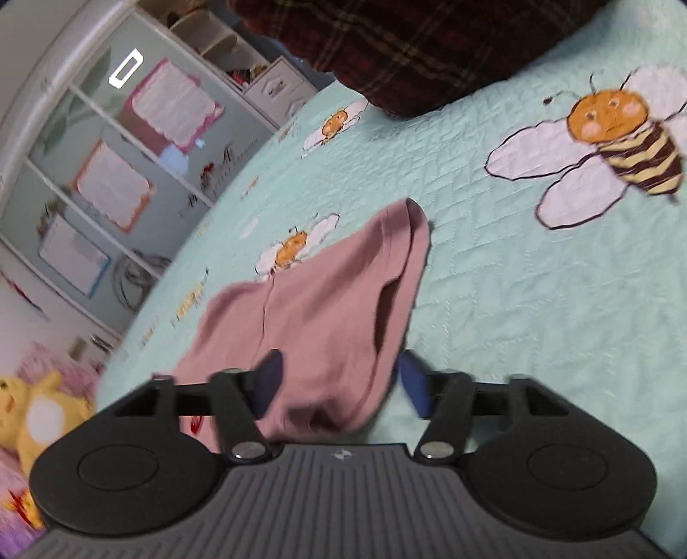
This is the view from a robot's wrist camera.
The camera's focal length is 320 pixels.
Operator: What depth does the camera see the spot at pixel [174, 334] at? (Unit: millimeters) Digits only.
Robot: 527
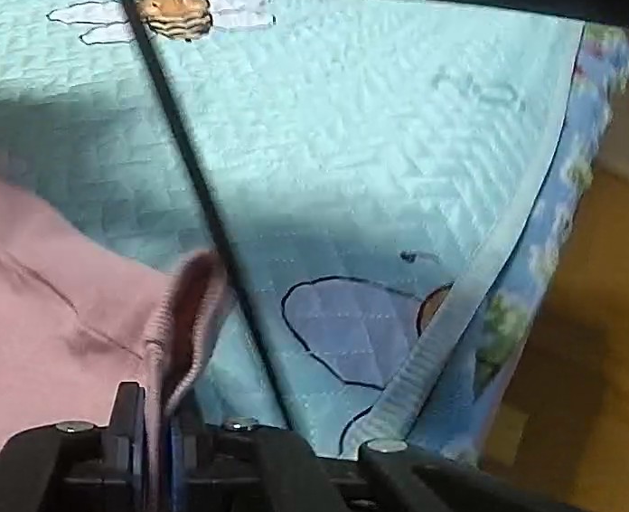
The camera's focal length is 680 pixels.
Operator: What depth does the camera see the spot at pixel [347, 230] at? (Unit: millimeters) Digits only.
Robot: 289
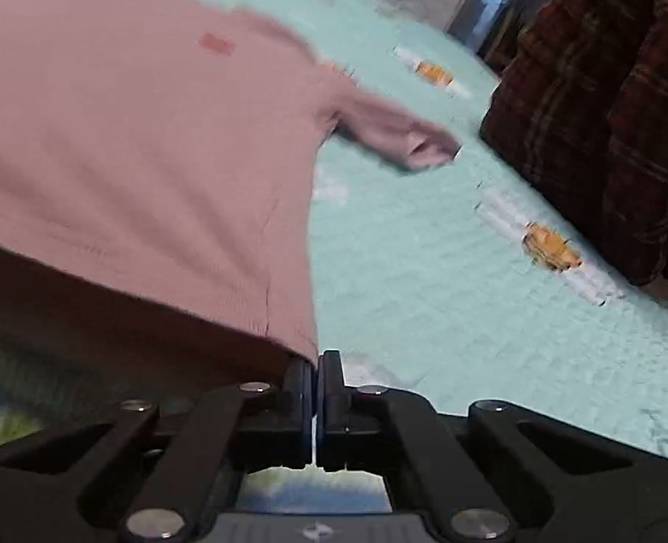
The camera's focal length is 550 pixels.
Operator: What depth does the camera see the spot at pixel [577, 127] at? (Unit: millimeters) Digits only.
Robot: 652
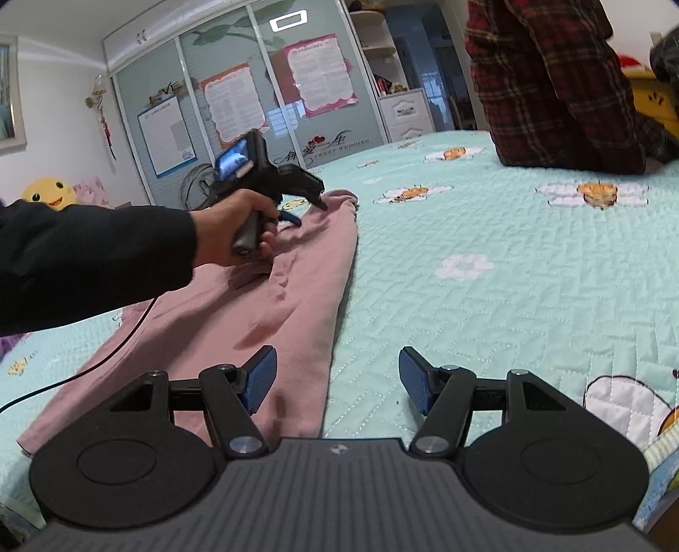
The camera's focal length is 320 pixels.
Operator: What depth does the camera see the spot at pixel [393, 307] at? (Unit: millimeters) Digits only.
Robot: 254
